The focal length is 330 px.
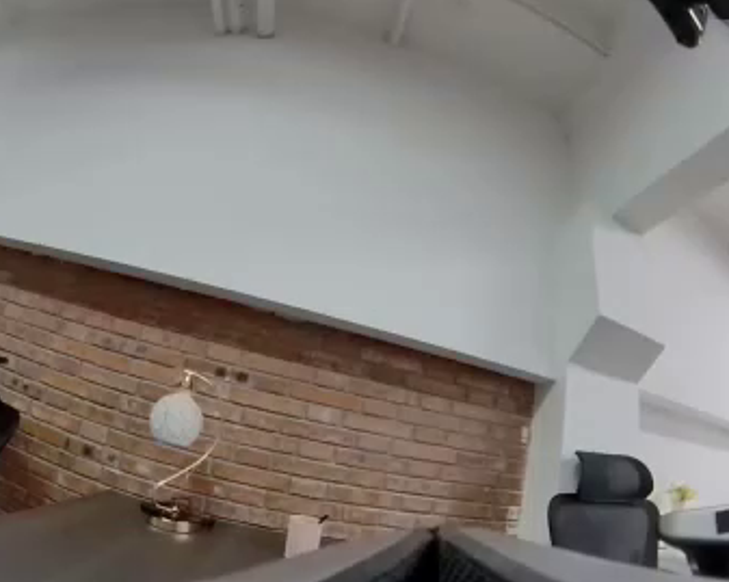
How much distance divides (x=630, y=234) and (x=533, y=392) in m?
0.823

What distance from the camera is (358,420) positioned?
1007 mm

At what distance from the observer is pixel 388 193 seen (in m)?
1.241

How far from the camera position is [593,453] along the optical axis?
2.589 feet

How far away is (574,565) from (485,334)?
3.521 ft

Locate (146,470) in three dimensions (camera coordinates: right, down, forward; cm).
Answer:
(-70.4, 50.7, 84.3)

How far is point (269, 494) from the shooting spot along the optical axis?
0.869 meters

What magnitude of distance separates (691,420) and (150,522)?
2454 mm

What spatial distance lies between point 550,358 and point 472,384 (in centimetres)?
31.5

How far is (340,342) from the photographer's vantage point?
3.649 feet

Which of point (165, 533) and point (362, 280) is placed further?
point (362, 280)

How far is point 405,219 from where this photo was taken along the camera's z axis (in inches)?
47.41

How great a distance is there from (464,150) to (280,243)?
926mm

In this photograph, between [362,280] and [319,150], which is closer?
[362,280]

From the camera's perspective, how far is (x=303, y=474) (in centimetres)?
90.9

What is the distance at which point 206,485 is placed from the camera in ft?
2.799

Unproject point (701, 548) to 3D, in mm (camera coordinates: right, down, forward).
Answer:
(263, 189, 117)

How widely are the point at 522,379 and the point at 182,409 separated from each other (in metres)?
1.163

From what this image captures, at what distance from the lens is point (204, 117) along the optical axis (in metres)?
1.271

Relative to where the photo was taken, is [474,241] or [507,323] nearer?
[507,323]

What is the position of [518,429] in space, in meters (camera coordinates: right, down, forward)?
(0.580, 0.514, 1.065)
